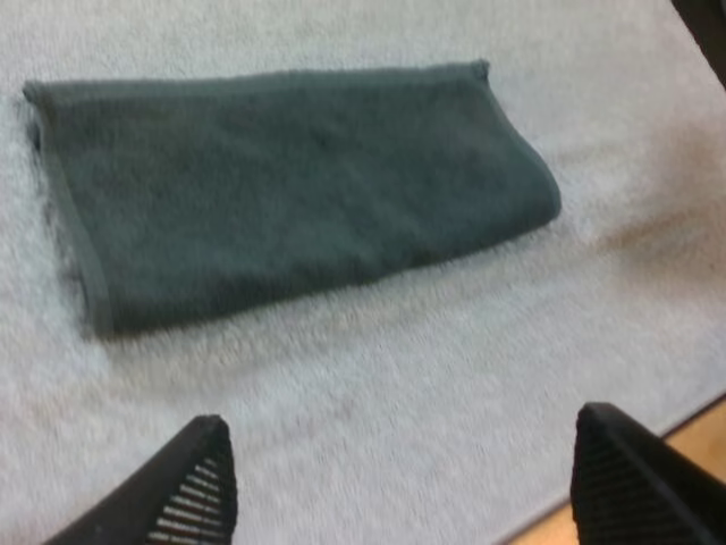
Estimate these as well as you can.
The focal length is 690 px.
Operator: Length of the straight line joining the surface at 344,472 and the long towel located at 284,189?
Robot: The surface at 344,472 and the long towel located at 284,189 sit about 158 mm from each other.
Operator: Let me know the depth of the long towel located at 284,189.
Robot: The estimated depth of the long towel located at 284,189 from the camera is 387 mm.
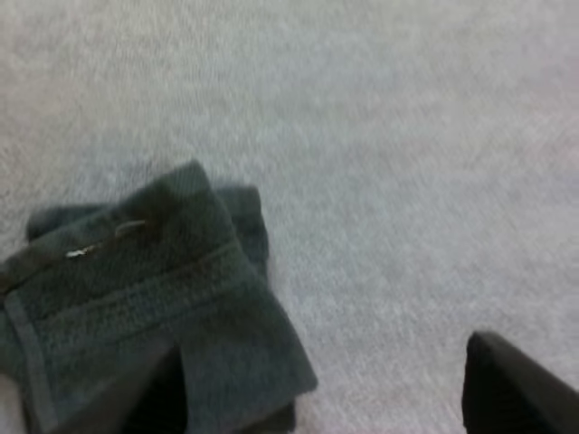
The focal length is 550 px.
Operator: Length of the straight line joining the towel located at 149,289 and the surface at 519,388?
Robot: The towel located at 149,289 and the surface at 519,388 sit about 245 mm from each other.
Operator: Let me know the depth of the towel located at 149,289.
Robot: The estimated depth of the towel located at 149,289 from the camera is 298 mm.
